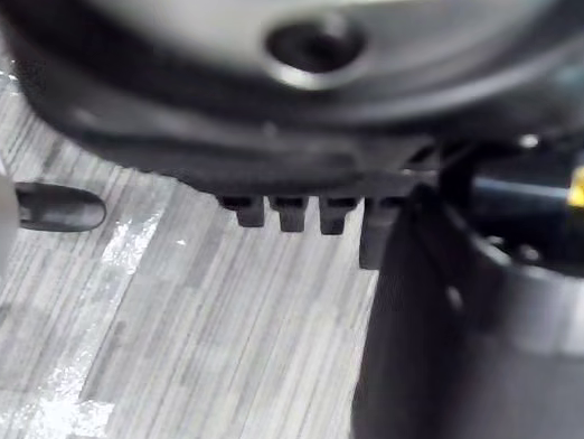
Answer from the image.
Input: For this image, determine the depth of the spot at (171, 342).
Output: 0.64 m.
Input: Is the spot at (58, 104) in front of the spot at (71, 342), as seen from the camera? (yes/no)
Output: Yes.
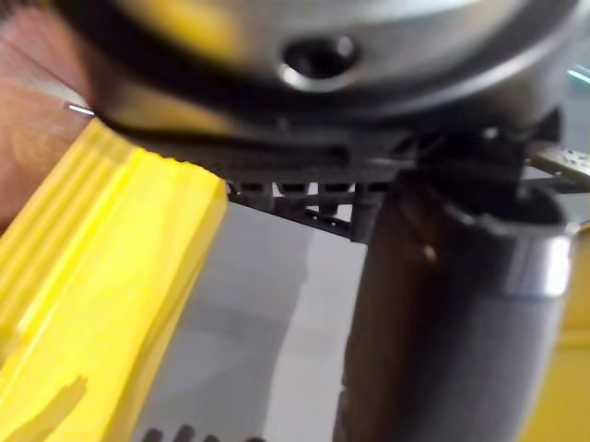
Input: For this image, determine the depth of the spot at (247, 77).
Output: 0.04 m.
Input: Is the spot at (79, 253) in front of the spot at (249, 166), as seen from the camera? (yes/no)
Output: No.
